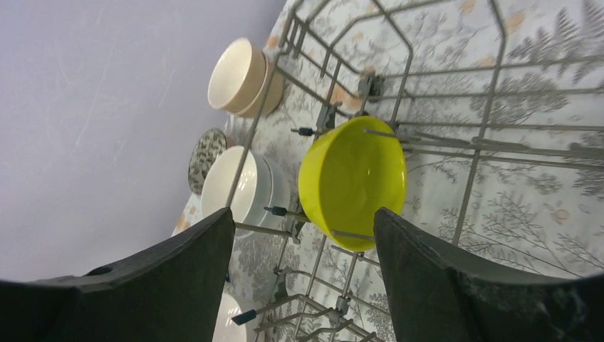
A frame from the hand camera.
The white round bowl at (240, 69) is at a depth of forty-seven centimetres.
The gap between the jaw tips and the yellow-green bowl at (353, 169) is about fifteen centimetres.
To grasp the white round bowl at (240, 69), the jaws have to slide left.
